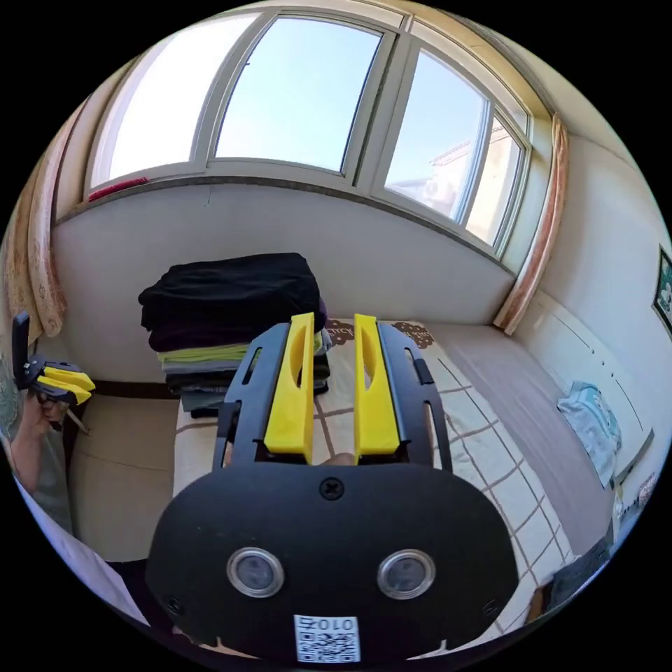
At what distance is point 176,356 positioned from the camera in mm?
364

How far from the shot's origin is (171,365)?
1.178 feet

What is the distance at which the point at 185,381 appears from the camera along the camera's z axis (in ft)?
1.273

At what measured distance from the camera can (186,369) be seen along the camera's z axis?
1.249ft

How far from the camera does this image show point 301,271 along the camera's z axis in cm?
51.1
